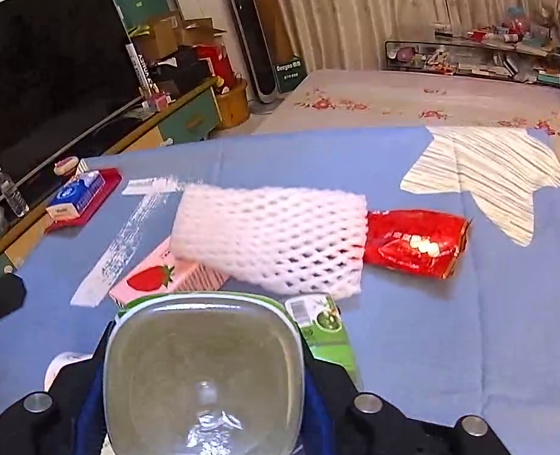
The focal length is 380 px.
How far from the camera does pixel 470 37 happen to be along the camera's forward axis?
2002 millimetres

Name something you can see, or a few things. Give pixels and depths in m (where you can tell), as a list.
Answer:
- clear plastic bottle (201, 395)
- pink strawberry box (165, 280): 0.261 m

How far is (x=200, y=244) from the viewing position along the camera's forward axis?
0.869 ft

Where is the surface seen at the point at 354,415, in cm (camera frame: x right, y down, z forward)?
(1.8, 4.1, 7.4)

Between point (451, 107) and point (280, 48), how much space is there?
1424 millimetres

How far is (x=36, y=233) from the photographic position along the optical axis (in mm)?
1279

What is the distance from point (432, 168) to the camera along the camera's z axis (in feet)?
1.19

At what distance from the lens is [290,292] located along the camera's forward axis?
26.4 centimetres

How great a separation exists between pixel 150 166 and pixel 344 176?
263 millimetres

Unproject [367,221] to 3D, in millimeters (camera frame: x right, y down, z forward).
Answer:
(75, -5, 313)

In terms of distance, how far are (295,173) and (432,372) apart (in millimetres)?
253

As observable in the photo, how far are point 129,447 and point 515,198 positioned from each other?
0.37 m

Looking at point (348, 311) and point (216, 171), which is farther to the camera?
point (216, 171)

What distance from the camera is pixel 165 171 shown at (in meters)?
0.47

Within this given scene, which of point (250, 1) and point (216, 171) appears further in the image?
point (250, 1)

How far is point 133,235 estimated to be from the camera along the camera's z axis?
381 mm

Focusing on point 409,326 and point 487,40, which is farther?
point 487,40

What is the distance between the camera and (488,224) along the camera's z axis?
11.77 inches
